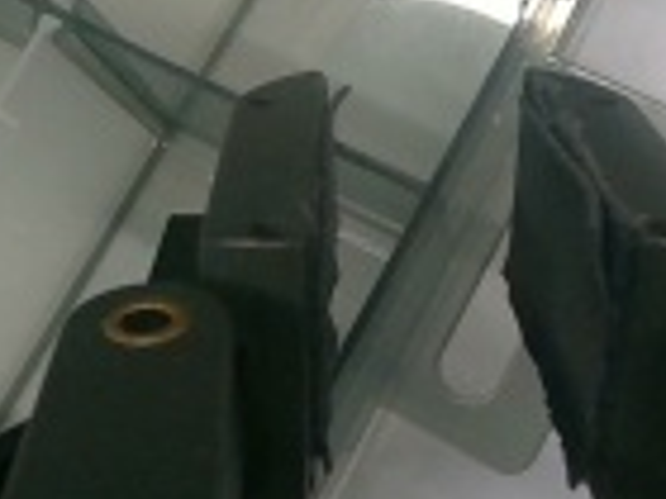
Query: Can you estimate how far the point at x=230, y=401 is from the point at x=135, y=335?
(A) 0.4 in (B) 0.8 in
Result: A
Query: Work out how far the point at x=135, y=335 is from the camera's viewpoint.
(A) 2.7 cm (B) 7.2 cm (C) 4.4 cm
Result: B
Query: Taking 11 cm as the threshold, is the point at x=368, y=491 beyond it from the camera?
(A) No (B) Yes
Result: B
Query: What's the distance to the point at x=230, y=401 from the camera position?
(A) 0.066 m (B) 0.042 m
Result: A
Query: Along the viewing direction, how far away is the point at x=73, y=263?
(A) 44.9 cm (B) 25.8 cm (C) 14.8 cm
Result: C
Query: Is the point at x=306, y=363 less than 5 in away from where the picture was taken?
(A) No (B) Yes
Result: B
